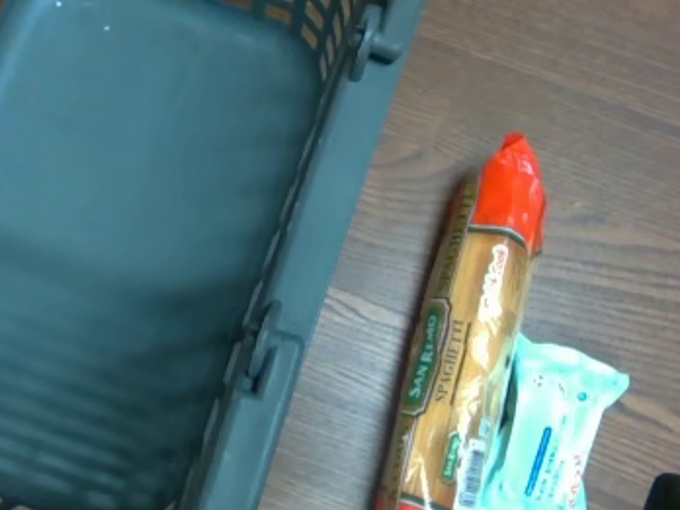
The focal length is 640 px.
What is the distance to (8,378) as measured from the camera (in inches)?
15.70

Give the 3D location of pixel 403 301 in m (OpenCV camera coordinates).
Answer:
(0.045, 0.034, 0.462)

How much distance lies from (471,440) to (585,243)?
18.6cm

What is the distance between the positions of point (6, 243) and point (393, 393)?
0.286 meters

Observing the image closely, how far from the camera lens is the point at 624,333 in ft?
1.564

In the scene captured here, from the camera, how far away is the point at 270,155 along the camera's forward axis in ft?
1.468

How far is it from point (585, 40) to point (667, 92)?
0.250 ft

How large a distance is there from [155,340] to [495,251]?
0.230 m

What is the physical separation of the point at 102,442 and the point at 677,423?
40.4 centimetres

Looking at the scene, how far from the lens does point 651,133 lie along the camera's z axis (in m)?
0.511

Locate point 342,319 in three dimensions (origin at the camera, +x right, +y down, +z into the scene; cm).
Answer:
(0.1, 4.6, 45.4)

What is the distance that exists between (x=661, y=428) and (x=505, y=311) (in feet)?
0.533

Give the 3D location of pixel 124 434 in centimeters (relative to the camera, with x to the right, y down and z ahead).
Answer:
(-14.1, 11.7, 40.0)

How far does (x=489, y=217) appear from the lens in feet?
1.386

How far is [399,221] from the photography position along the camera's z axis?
473 mm

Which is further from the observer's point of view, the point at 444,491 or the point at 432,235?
the point at 432,235

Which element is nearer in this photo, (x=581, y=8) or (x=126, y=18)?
(x=126, y=18)

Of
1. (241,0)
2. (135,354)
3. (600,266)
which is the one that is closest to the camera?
(135,354)

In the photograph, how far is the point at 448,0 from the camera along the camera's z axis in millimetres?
514

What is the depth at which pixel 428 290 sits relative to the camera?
44.3cm

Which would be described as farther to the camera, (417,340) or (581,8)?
(581,8)

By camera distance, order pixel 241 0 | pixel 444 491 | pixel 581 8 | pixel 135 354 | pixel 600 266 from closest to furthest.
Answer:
pixel 444 491
pixel 135 354
pixel 241 0
pixel 600 266
pixel 581 8

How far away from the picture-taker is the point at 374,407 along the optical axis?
44.5cm
